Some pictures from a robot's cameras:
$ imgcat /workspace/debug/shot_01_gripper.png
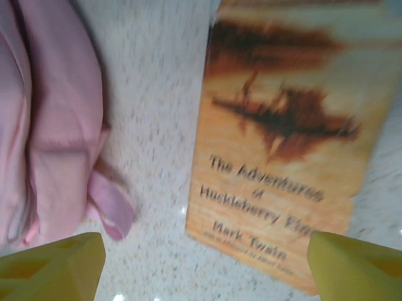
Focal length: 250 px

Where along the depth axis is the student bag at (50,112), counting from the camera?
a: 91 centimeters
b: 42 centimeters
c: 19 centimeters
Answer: c
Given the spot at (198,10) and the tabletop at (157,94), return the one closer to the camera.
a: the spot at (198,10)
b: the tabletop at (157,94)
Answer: a
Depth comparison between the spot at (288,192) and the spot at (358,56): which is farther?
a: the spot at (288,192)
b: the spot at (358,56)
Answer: a
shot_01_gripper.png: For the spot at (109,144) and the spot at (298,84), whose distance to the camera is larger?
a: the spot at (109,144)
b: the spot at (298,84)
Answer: a
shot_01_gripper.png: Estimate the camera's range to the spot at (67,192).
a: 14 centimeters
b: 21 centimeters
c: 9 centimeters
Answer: b
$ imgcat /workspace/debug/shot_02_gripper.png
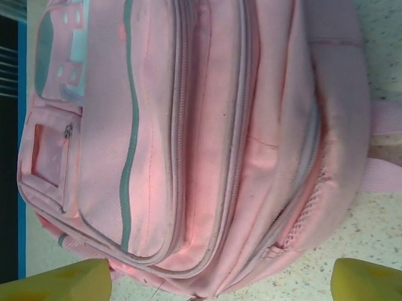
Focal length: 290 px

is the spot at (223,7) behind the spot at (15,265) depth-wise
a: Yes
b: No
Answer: b
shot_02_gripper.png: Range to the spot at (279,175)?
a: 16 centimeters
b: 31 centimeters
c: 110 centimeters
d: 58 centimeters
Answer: a
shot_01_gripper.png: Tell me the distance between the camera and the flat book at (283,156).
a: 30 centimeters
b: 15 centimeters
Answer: b
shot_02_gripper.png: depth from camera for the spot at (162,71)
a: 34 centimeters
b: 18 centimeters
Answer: b
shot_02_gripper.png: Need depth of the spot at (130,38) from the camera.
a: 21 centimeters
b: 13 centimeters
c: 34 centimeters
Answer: a
